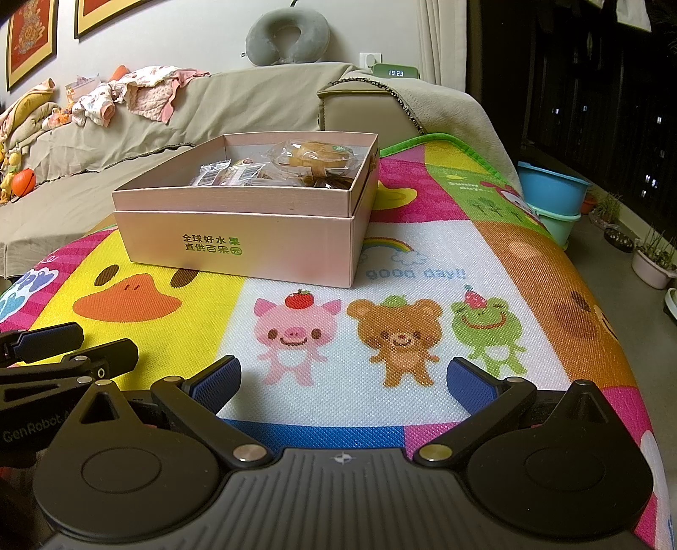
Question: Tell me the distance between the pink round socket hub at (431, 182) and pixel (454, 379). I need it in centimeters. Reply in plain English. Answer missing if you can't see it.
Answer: missing

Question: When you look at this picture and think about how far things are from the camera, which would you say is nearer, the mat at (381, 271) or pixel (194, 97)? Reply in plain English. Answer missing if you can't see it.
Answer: The mat at (381, 271).

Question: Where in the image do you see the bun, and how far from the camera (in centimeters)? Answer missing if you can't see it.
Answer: (315, 159), 25.6 centimetres

